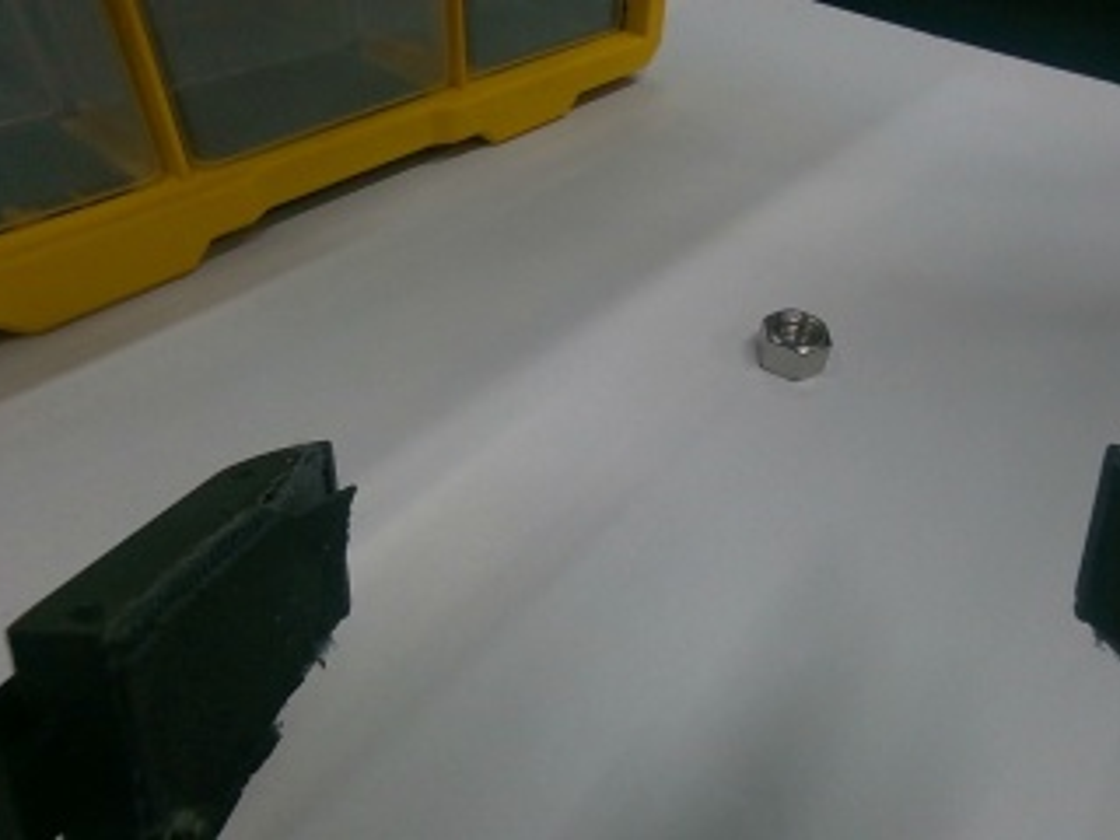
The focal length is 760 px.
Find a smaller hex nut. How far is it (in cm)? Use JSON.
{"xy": [792, 337], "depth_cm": 24.5}
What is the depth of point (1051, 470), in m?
0.229
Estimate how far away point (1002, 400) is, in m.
0.249
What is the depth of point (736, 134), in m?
0.371
